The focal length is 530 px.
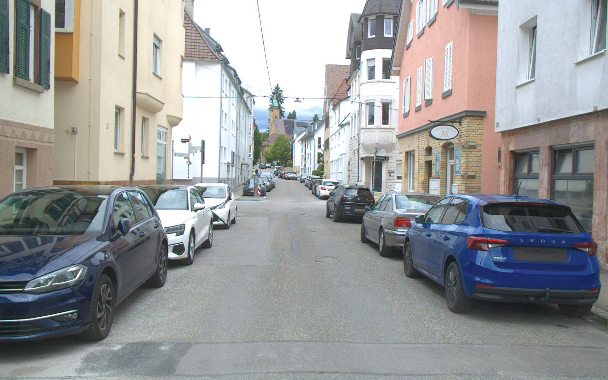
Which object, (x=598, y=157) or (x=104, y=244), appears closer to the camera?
(x=104, y=244)

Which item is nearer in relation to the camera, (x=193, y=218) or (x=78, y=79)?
(x=193, y=218)

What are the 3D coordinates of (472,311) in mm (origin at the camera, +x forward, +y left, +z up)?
(6538, -2073, -1421)

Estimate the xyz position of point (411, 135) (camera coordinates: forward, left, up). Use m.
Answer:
(25.55, -5.18, 2.50)

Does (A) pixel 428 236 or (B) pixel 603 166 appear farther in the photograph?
(B) pixel 603 166

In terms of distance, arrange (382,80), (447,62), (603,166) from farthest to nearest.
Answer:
(382,80) > (447,62) > (603,166)

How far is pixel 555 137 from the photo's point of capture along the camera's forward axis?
11.7 metres

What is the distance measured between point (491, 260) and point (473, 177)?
39.1ft

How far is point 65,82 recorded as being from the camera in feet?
50.6

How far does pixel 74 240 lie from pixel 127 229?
1.98 ft

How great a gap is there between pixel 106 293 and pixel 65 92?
1190 cm

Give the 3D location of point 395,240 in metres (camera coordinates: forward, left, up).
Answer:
(11.32, -1.95, -1.03)

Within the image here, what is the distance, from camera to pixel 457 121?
18280 mm

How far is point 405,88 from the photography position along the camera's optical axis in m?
27.0

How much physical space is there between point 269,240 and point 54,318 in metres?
9.78

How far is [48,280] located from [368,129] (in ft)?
120

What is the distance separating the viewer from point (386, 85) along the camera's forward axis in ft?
130

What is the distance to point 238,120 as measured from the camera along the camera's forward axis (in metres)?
58.7

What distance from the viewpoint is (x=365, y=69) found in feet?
132

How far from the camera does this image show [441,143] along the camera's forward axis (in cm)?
2051

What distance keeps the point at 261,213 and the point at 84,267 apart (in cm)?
2092

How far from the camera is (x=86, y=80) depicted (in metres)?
15.4

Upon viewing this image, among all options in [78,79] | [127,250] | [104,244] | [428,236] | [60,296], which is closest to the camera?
[60,296]
